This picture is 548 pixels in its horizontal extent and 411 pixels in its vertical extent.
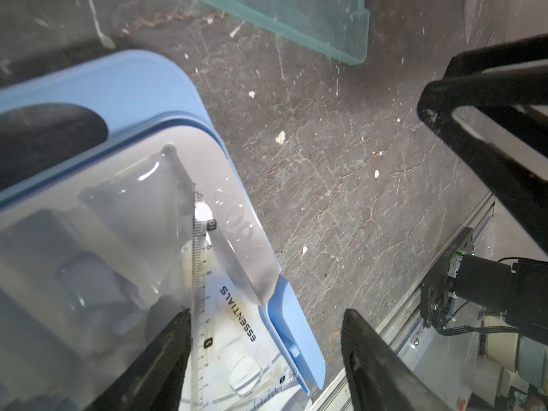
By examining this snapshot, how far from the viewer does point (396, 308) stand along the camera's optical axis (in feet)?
0.888

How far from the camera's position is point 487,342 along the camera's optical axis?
0.678 m

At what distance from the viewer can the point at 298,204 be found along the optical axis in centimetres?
14.5

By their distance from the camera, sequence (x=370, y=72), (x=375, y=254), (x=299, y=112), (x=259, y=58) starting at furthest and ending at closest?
(x=375, y=254), (x=370, y=72), (x=299, y=112), (x=259, y=58)

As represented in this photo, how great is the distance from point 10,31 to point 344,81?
159 millimetres

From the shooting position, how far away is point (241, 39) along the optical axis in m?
0.105

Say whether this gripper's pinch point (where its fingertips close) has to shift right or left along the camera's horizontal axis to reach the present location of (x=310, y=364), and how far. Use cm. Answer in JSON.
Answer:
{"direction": "right", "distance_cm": 2.4}

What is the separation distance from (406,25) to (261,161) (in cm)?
18.7

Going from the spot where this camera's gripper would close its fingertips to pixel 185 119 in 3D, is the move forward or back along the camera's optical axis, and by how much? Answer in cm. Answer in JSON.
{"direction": "back", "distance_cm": 1.9}

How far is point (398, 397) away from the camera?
0.062 m

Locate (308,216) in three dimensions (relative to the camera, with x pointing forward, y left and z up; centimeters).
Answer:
(15.3, -2.3, -0.7)

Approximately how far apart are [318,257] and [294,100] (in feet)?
0.328

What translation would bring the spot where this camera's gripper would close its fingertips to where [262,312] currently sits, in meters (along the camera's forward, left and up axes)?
(0.025, 0.003, -0.005)

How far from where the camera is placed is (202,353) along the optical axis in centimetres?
10.4

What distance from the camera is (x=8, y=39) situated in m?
0.061

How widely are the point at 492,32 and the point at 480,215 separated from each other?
305 mm

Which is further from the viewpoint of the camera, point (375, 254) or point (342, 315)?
point (375, 254)

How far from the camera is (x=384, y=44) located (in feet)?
0.591

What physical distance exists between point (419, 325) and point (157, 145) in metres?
0.375

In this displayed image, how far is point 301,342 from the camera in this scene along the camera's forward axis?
132 millimetres

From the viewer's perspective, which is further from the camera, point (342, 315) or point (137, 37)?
point (342, 315)

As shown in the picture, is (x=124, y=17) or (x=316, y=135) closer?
(x=124, y=17)

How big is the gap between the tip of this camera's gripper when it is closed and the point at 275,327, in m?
0.033

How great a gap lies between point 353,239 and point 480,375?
0.798 metres

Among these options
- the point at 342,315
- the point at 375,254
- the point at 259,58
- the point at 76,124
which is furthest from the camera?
the point at 375,254

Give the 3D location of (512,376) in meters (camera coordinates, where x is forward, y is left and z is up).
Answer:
(0.654, -0.638, -0.428)

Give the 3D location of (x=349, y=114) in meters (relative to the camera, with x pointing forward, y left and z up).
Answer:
(0.165, -0.054, 0.061)
